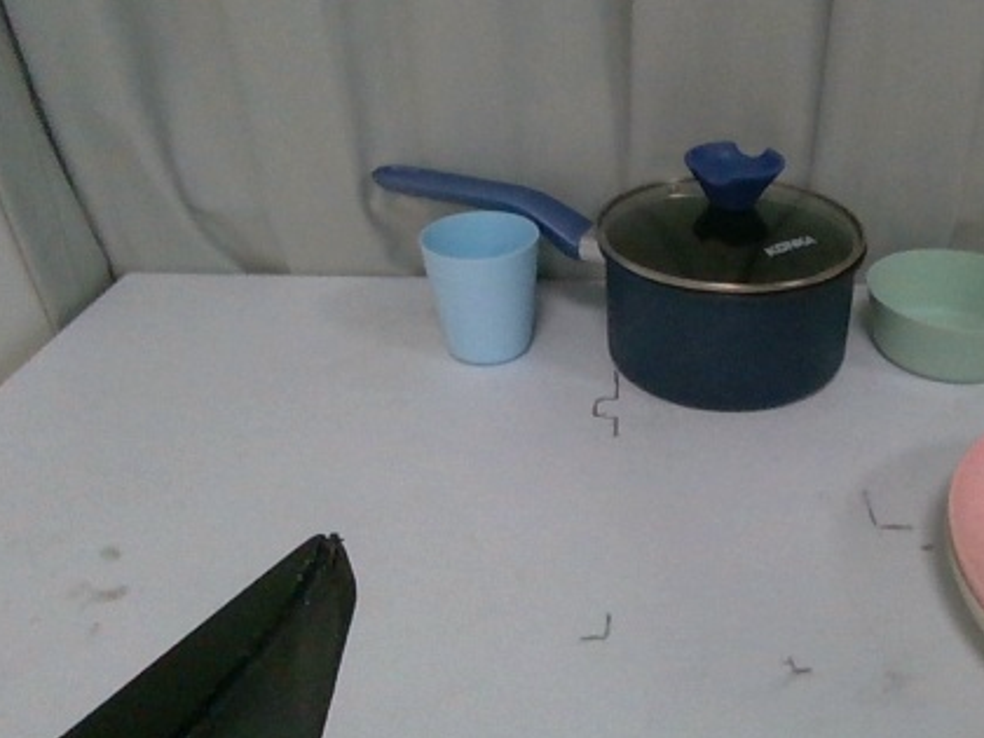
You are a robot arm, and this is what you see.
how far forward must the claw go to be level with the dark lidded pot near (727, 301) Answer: 39.4 centimeters
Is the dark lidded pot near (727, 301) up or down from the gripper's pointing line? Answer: down
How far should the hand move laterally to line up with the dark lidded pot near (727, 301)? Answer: 4.8 centimeters right
